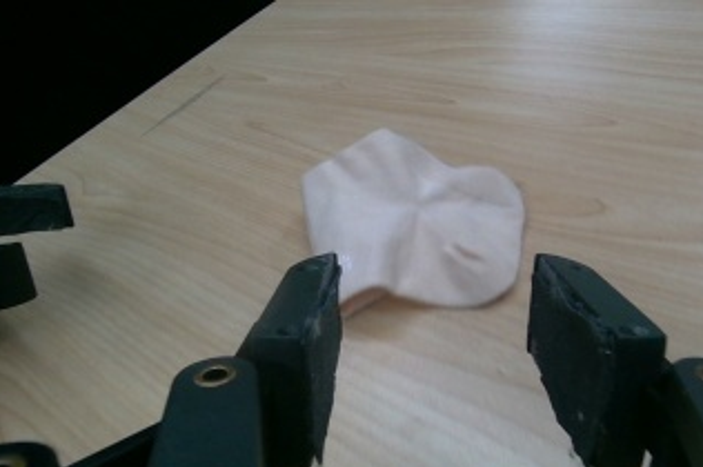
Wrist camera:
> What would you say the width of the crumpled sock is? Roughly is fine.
around 4 inches
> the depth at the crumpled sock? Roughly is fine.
around 8 inches
